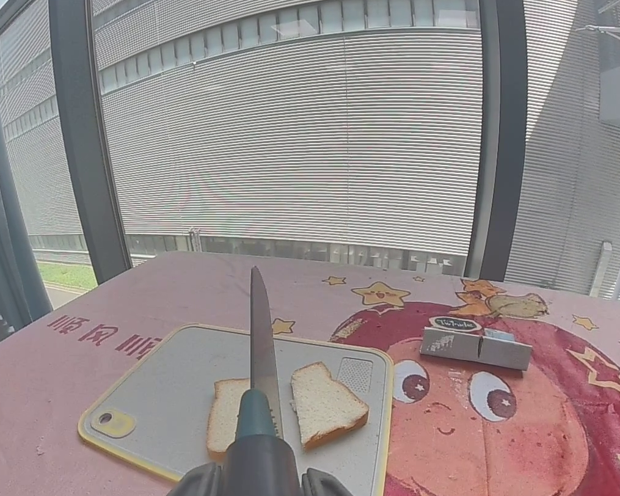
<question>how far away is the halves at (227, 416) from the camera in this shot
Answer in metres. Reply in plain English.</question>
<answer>The camera sees the halves at (227, 416) at a depth of 0.216 m.</answer>
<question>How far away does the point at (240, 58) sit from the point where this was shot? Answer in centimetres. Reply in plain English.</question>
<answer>The z-distance from the camera to the point at (240, 58) is 95.1 cm.</answer>
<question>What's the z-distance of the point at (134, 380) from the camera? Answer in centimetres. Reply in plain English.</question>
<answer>From the viewpoint of this photo, the point at (134, 380) is 26.6 cm away.</answer>
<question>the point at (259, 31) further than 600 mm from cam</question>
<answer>Yes.</answer>
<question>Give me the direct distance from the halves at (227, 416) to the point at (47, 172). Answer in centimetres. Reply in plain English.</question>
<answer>Going straight from the halves at (227, 416) to the point at (47, 172) covers 183.3 cm.</answer>
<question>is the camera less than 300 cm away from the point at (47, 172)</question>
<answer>Yes.</answer>
